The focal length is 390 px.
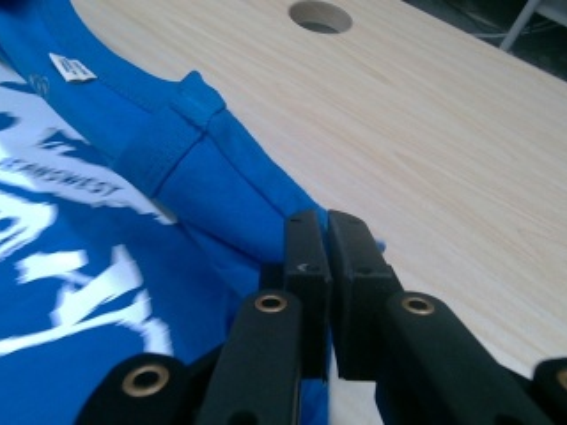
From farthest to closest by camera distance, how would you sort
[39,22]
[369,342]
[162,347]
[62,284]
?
[39,22] → [62,284] → [162,347] → [369,342]

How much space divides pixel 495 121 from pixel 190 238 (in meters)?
0.206

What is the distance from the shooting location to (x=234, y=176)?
0.430ft

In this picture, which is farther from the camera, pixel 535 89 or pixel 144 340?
pixel 535 89

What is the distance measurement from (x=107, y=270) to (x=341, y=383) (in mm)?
97

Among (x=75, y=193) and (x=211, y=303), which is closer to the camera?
(x=211, y=303)

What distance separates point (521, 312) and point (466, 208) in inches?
2.21

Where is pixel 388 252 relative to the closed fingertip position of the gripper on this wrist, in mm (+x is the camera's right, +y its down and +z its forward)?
(39, 11, 61)

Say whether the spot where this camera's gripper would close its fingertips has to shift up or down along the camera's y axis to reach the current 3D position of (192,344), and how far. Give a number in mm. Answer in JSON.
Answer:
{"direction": "down", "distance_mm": 36}

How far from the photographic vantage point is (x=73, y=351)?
0.426 ft

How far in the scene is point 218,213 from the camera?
0.127 m

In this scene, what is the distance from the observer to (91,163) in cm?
17.9

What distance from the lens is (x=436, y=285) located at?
0.547 ft

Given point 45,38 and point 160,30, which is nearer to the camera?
point 45,38

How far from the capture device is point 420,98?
0.248 metres

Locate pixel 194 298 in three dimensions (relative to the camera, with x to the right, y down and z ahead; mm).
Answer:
(-32, 31, 140)

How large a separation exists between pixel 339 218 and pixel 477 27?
2.228 m

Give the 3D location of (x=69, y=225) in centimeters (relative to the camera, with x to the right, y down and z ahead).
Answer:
(-8.8, 0.5, 15.8)

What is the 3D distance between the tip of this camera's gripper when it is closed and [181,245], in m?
0.070

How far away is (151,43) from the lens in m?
0.244

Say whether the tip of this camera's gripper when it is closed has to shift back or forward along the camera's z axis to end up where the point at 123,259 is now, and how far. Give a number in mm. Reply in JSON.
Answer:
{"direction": "forward", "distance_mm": 36}

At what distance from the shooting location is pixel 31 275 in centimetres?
14.3

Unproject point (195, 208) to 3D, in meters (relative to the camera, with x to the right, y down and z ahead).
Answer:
(-0.029, -0.001, 0.129)

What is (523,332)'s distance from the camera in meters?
0.159

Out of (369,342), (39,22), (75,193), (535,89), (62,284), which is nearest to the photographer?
(369,342)

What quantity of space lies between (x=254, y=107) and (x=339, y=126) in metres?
0.050

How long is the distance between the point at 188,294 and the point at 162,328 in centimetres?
1.7
